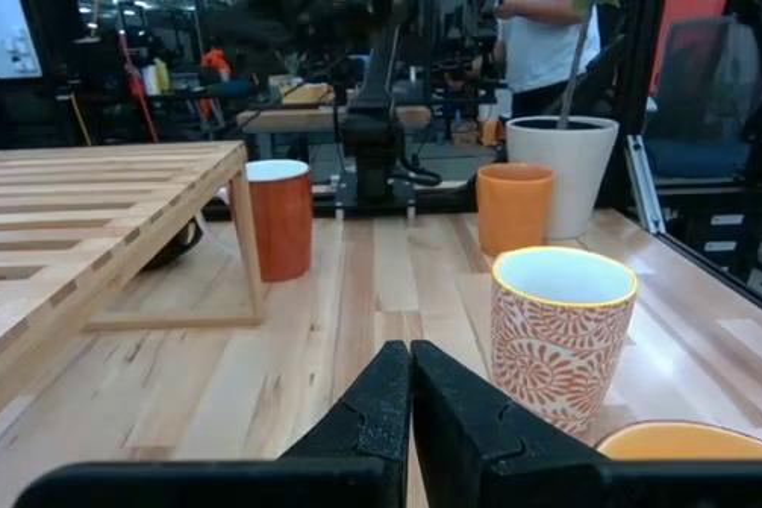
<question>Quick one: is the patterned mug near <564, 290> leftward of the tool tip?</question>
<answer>nope</answer>
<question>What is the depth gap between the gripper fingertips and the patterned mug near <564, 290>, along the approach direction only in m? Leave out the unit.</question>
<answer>0.230</answer>
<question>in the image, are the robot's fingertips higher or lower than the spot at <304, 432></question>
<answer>higher</answer>
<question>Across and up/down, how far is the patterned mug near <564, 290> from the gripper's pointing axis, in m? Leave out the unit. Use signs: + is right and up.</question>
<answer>0.134, -0.073</answer>
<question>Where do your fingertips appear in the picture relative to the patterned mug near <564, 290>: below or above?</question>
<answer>below</answer>
